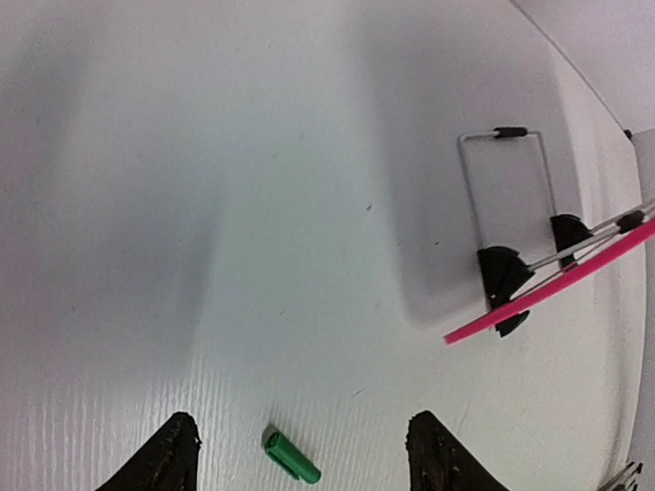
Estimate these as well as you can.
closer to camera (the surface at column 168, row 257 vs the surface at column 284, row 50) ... surface at column 168, row 257
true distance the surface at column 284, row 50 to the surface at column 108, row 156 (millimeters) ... 132
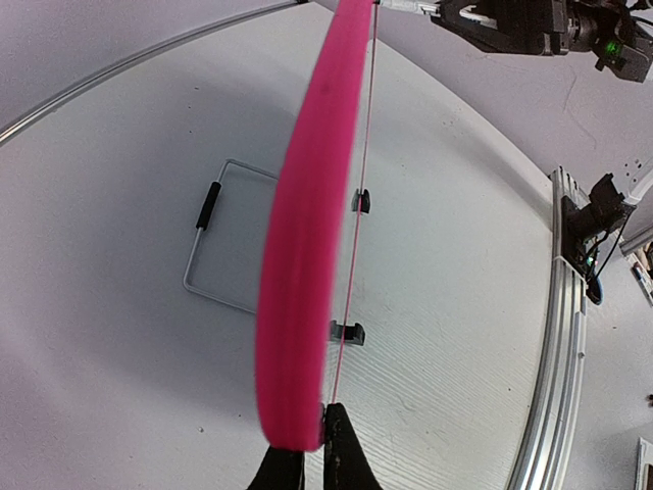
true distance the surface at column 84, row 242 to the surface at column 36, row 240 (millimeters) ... 53
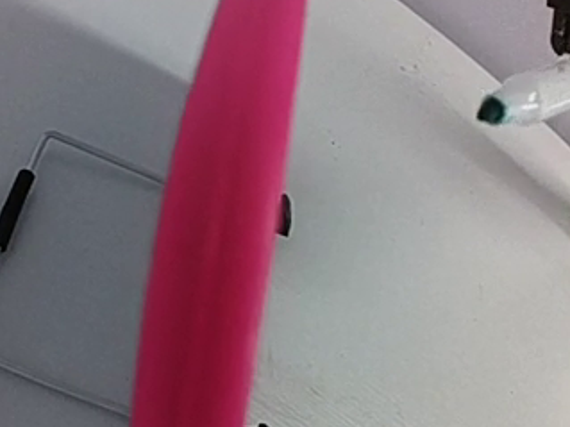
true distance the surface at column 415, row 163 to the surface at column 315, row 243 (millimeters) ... 169
